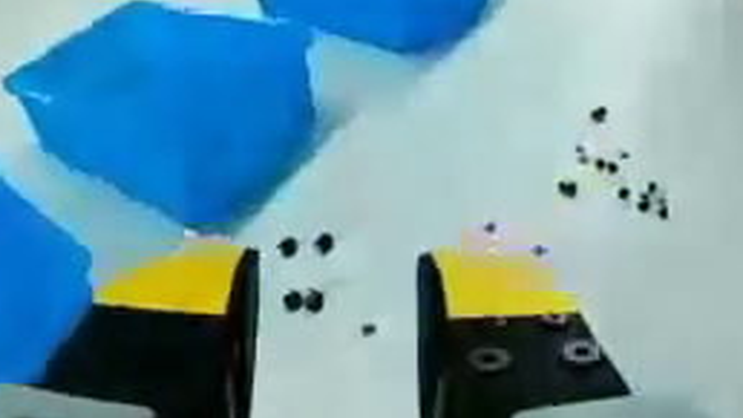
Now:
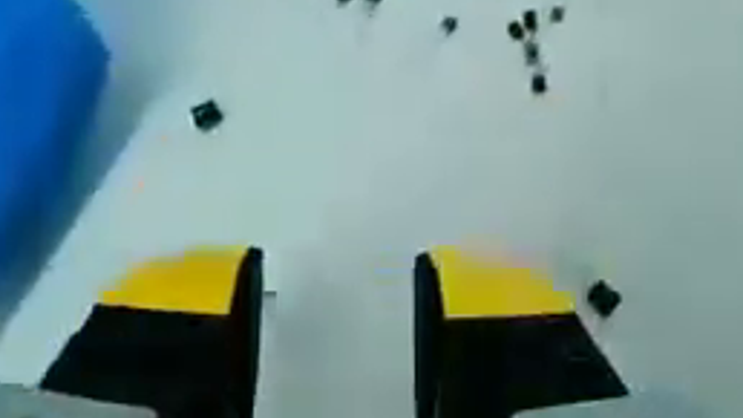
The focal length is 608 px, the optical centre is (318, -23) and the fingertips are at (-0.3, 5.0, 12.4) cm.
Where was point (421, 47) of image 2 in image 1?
[351, 342]
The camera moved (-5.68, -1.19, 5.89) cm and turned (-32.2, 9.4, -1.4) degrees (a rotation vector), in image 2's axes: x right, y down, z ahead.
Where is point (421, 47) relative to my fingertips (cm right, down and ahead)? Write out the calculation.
Same point in image 1: (351, 342)
Lens distortion: large, but it has little effect on this depth
With the camera's turn undone = (351, 342) rotated by (32.2, -9.4, 1.4) degrees = (247, -36)
Disparity in x = 247 - 421 = -174 px
Pixels from centre = 247 - 318 = -71 px
Depth = (focal length · move right - pixels from centre · move ahead) / disparity = (608 · (-5.68) - (-71) · 5.89) / (-174) = (-3453.44 - (-418.19)) / (-174) = -3035.25 / (-174) = 17.4 cm
Right of the camera = (x - centre x) · depth / focal length = (421 - 318) · 17.4 / 608 = 2.9 cm
Down from the camera = (y - centre y) · depth / focal length = (47 - (-23)) · 17.4 / 608 = 2.0 cm
Offset = (right, down, depth) - fingertips = (2.9, 2.0, 17.4) - (-0.3, 5.0, 12.4) = (3.2, -3.0, 5.0) cm
Between the fingers? no
